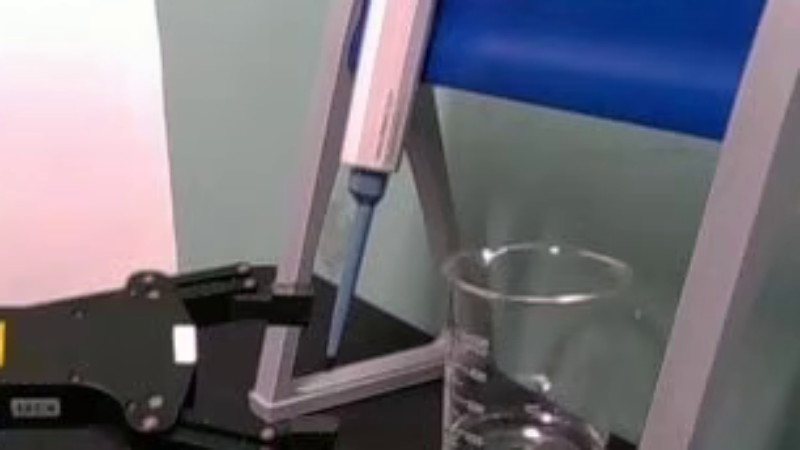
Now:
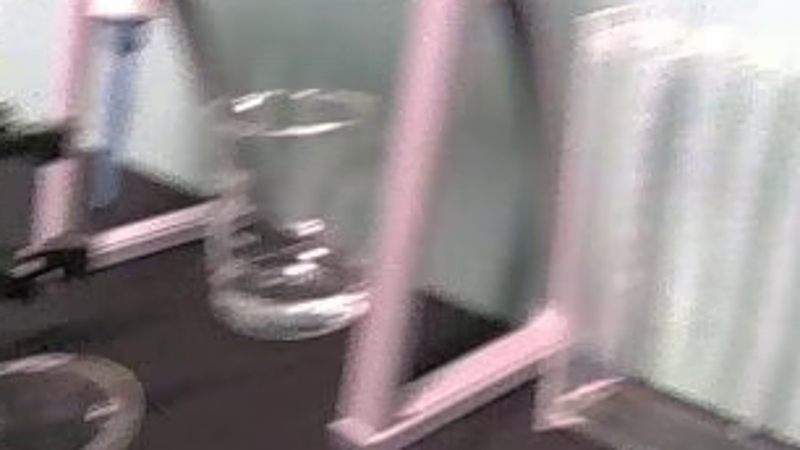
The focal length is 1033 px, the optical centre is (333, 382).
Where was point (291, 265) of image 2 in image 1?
[524, 429]
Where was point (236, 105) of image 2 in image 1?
[478, 260]
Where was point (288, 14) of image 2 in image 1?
[532, 162]
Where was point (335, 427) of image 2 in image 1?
out of view
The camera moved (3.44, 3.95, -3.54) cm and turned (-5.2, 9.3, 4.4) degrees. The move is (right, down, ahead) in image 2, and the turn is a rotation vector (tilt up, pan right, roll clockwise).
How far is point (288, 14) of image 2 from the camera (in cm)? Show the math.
Same point in image 1: (532, 162)
Lens distortion: small
Without the rotation = (532, 162) rotated by (5.2, -9.3, -4.4) degrees = (344, 58)
Shift in x = 344 - 288 = 56 px
Pixels from centre = 344 - 333 = 11 px
Depth = (focal length × move right - pixels from centre × move ahead) / shift = (1033 × 3.44 - 11 × (-3.54)) / 56 = (3553.52 - (-38.94)) / 56 = 3592.46 / 56 = 64.2 cm
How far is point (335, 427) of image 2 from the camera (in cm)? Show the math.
Same point in image 1: out of view, so can't triangulate
Depth ≈ 46.8 cm
